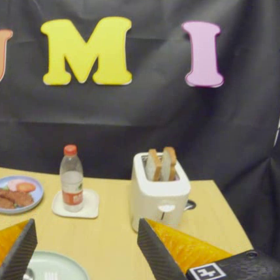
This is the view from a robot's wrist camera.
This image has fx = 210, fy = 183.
the white toaster at (159,192) camera distance:
17.5 inches.
the bottle at (71,178) range from camera:
19.5 inches.
the surface at (104,236) distance from lens:
18.9 inches.
measured depth of the surface at (254,156):
34.2 inches.
closest to lens, the surface at (156,206) or the surface at (219,37):
The surface at (156,206).
viewer distance to the surface at (189,10):
26.8 inches.
direct distance the white toaster at (159,192)–the bottle at (71,178):
8.6 inches.
the surface at (183,29) depth value:
27.9 inches.
